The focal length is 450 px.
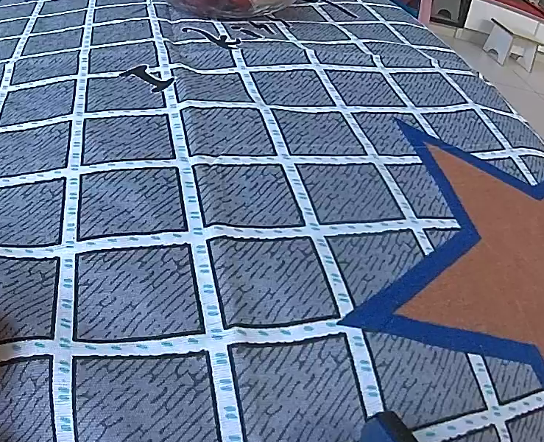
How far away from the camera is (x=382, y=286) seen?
14.9cm

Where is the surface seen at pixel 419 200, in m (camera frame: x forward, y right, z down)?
(0.184, 0.062, -0.010)

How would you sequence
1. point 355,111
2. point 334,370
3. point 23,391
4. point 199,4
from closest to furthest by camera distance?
point 23,391
point 334,370
point 355,111
point 199,4

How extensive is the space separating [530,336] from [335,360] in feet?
0.27

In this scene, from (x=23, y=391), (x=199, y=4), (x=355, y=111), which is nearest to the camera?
(x=23, y=391)

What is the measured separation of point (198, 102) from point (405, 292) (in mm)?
124

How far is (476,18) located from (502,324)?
235.7 cm

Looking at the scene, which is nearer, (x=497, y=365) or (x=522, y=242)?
(x=497, y=365)

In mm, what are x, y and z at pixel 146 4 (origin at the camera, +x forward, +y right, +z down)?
(297, -82, -161)

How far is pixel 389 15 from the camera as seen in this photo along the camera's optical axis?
333 mm

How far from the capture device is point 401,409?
0.12 metres

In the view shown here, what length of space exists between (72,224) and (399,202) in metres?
0.12

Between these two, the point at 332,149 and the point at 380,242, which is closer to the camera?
the point at 380,242

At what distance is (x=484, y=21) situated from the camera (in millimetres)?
2001

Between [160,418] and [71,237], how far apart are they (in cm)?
7.0

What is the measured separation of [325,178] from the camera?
182 mm

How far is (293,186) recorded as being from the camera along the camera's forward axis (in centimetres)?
17.6

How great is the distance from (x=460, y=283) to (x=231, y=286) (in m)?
0.09

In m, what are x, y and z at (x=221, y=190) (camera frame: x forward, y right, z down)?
(0.167, -0.018, -0.011)

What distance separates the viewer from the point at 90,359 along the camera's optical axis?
111mm

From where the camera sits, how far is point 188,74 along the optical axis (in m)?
0.22

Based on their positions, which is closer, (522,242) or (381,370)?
(381,370)

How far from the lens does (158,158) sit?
17.4cm
